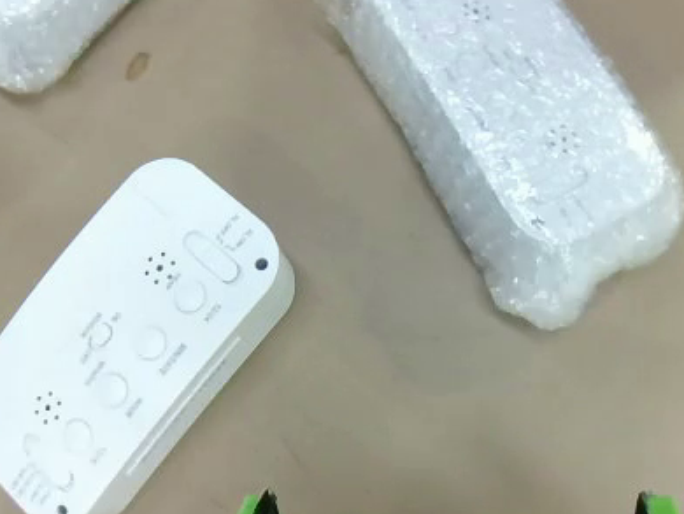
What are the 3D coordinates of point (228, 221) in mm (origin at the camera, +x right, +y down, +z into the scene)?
(-40, -13, 221)

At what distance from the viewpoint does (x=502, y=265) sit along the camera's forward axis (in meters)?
0.233

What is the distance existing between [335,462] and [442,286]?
0.276 ft

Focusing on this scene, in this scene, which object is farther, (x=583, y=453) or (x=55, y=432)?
(x=583, y=453)

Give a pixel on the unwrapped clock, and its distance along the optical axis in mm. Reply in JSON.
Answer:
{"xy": [123, 339], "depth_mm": 211}

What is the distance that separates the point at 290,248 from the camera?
10.56 inches

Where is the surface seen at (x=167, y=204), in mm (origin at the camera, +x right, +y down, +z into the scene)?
(-63, -20, 223)

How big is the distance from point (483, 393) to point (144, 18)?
0.245 meters

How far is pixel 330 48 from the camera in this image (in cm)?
29.5

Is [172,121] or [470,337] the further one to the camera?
[172,121]

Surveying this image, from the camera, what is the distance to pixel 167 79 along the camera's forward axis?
29.2 centimetres

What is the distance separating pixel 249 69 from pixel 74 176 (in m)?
0.095

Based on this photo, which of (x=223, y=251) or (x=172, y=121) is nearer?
(x=223, y=251)

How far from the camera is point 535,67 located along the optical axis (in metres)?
0.231

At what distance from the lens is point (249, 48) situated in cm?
29.6

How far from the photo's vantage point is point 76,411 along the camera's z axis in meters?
0.204

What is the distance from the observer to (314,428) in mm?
248

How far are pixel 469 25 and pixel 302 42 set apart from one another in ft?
0.299
